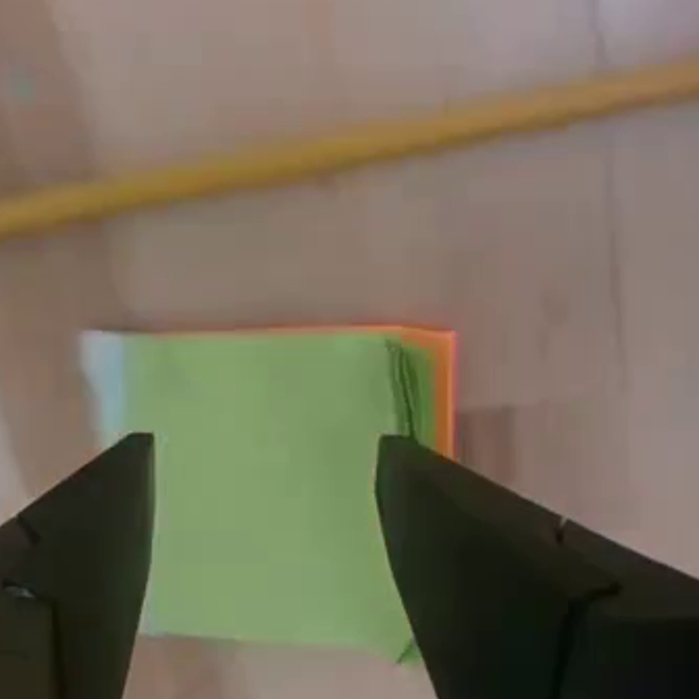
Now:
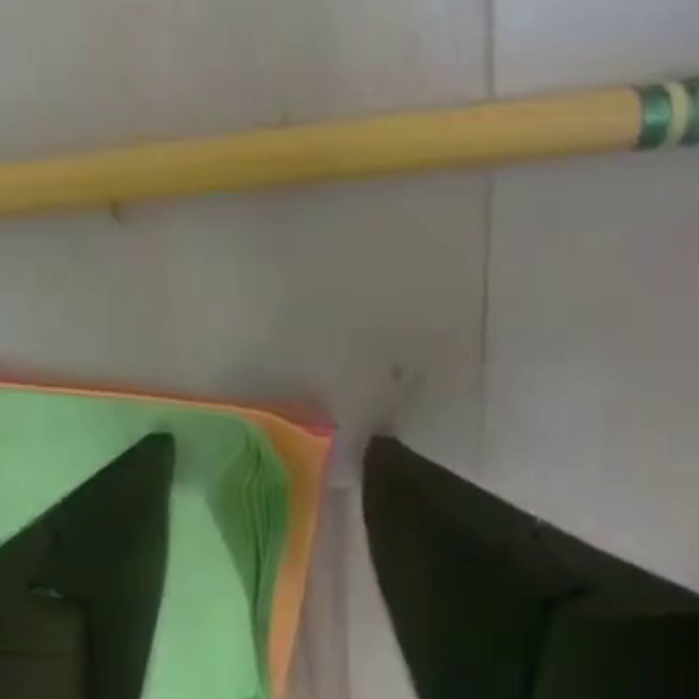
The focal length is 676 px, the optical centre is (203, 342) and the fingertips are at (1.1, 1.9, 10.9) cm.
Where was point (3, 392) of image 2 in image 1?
[200, 341]
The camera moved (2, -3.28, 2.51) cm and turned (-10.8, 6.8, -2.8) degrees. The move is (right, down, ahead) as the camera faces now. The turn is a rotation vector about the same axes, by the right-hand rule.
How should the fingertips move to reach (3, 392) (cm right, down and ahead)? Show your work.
In image 1: (200, 341)
Lens distortion: small
Corrected for the turn = (200, 341) rotated by (10.8, -6.8, 2.8) degrees = (122, 209)
Disparity in y = 209 - 392 = -183 px
Pixels from centre = 209 - 342 = -133 px
Depth = (focal length * move down - pixels from centre * move ahead) / disparity = (676 * (-3.28) - (-133) * 2.51) / (-183) = (-2217.28 - (-333.83)) / (-183) = -1883.45 / (-183) = 10.3 cm
Right of the camera = (x - centre x) * depth / focal length = (3 - 203) * 10.3 / 676 = -3.0 cm
Down from the camera = (y - centre y) * depth / focal length = (392 - 342) * 10.3 / 676 = 0.8 cm
Offset = (right, down, depth) - fingertips = (-3.0, 0.8, 10.3) - (1.1, 1.9, 10.9) = (-4.1, -1.1, -0.6) cm
Between the fingers? maybe
